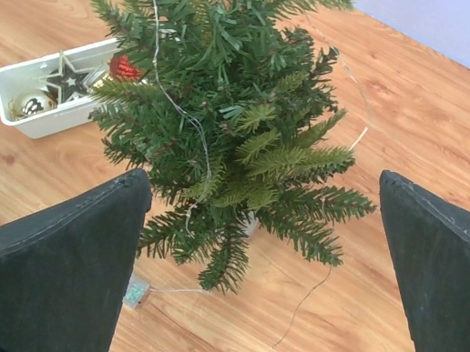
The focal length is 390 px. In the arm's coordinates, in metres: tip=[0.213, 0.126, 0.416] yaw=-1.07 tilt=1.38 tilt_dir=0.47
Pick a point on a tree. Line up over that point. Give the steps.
Tree: pixel (239, 165)
Where the gripper would land: (237, 270)
Gap right in the picture ≈ -0.007 m
Gap up in the picture ≈ 0.044 m
Picture right, in the arm's axes = (cos(yaw), sin(yaw)) = (cos(-1.07), sin(-1.07)) = (0.480, -0.877)
Picture up, in the arm's axes = (-sin(yaw), cos(yaw)) = (0.877, 0.480)
Move = gap right × picture right + gap up × picture up = -0.007 × (0.480, -0.877) + 0.044 × (0.877, 0.480) = (0.035, 0.027) m
Target = tip + move = (0.213, 0.126) + (0.035, 0.027) = (0.248, 0.153) m
Distance to move = √(0.035² + 0.027²) = 0.044 m
Lined up before the move (within 0.02 m)? 0.044 ≥ 0.02, so no
